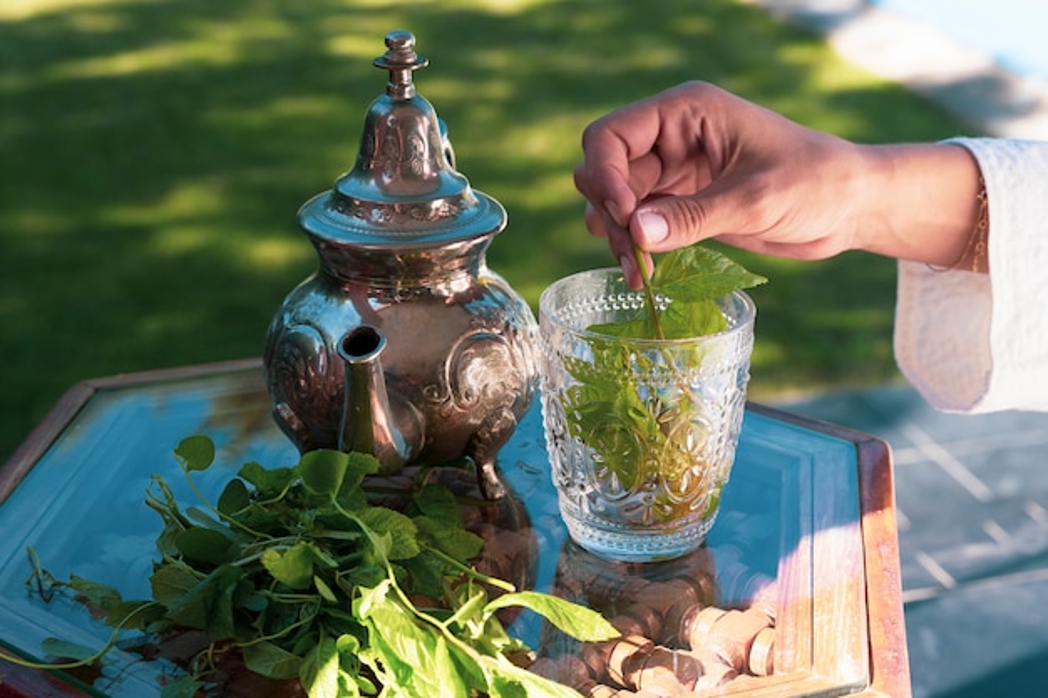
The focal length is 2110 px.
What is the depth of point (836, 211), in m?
0.92
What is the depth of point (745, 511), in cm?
88.8
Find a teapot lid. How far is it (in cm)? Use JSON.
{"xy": [402, 174], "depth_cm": 83.8}
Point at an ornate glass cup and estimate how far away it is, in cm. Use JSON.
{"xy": [640, 417], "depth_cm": 80.8}
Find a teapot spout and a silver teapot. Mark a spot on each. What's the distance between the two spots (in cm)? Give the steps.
Teapot spout: at (374, 405), depth ≈ 81.6 cm
Silver teapot: at (402, 303), depth ≈ 84.1 cm
Difference across the image ≈ 4.1 cm
Depth difference = 84.1 - 81.6 = 2.5 cm
Straight-line distance = √(difference across the image² + depth difference²) = √(4.1² + 2.5²) = 4.8 cm
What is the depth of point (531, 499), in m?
0.90
